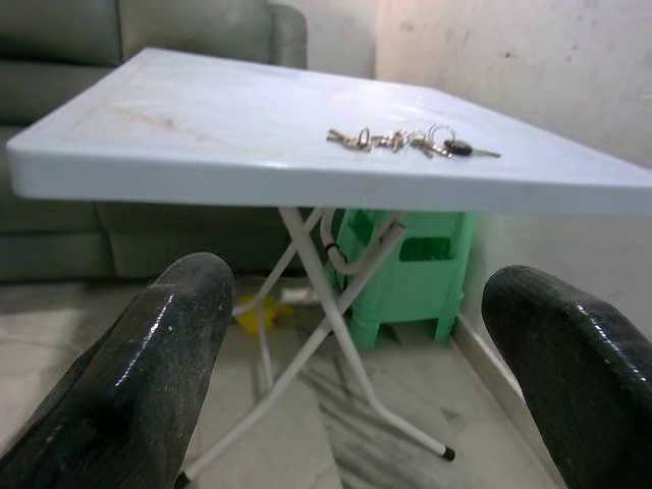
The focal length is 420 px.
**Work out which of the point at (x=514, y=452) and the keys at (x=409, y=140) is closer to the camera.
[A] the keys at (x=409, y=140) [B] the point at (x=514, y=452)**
A

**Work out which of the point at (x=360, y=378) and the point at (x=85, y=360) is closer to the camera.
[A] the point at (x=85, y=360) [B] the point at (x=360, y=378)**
A

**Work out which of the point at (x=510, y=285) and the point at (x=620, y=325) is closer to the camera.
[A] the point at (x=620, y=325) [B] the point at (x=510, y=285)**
A

